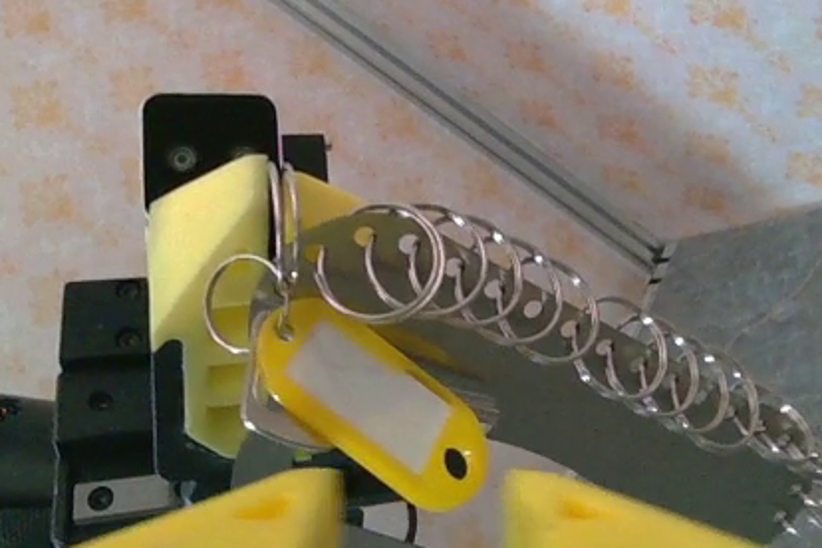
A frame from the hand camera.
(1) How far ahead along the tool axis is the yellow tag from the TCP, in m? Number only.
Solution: 0.052
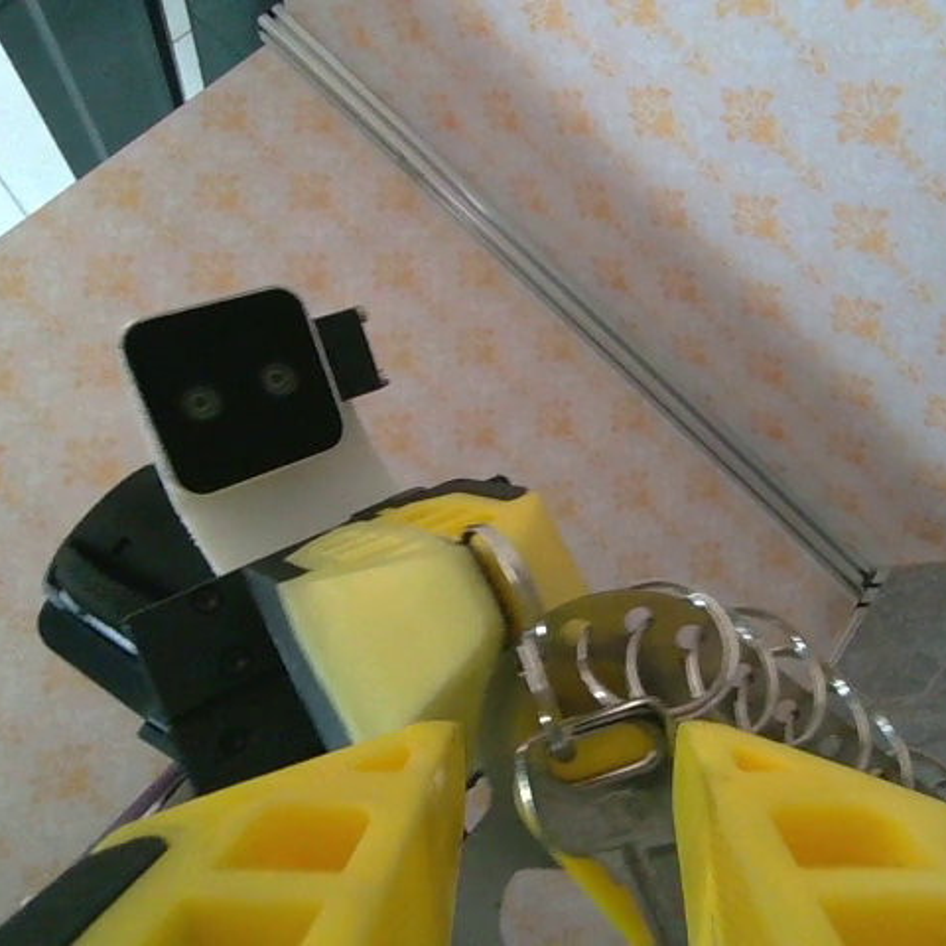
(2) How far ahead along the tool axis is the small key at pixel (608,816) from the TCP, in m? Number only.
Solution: 0.008
